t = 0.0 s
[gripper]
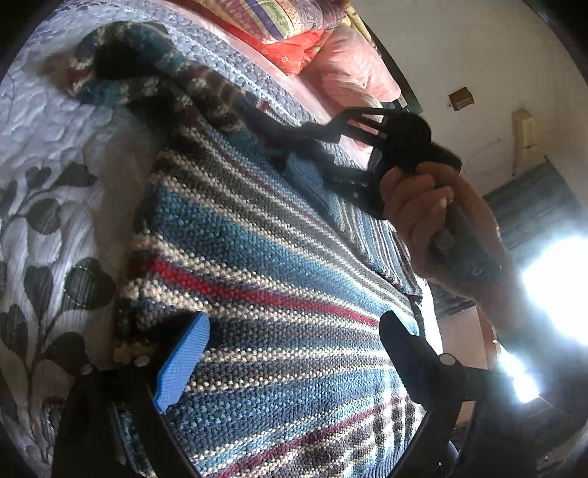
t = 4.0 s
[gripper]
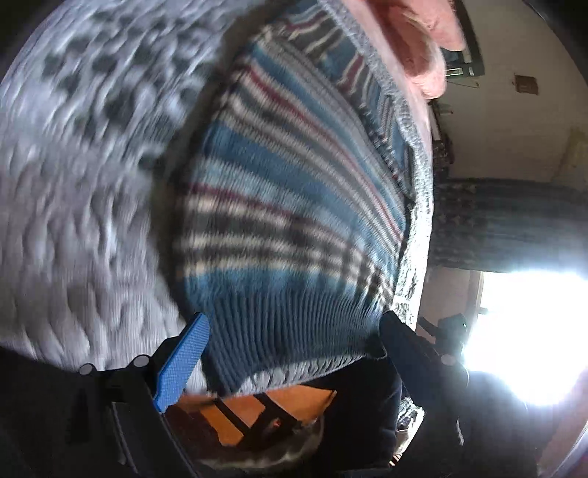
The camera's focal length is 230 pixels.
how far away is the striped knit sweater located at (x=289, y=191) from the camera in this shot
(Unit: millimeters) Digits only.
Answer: 220
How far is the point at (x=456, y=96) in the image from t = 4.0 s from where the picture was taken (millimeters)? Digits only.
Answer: 1290
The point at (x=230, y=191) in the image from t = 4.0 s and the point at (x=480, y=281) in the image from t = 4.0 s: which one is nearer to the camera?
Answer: point at (x=230, y=191) in the image from t = 4.0 s
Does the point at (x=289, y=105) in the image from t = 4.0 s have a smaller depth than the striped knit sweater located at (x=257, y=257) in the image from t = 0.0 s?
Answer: No
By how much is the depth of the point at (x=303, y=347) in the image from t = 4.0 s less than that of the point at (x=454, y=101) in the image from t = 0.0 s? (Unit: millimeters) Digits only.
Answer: 1058
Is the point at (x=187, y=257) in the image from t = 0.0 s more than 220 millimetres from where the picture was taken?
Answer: No
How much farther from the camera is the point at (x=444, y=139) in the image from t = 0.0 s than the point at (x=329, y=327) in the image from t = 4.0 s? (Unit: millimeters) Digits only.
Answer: 1400
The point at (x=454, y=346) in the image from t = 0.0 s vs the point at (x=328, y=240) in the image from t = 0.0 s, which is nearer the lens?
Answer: point at (x=328, y=240) in the image from t = 0.0 s
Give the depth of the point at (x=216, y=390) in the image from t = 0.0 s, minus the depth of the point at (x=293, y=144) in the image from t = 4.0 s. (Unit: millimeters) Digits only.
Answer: -117
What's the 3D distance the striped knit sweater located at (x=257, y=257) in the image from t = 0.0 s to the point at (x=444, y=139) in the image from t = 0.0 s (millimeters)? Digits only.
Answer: 2448
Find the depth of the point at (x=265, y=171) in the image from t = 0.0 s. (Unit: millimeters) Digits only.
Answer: 214
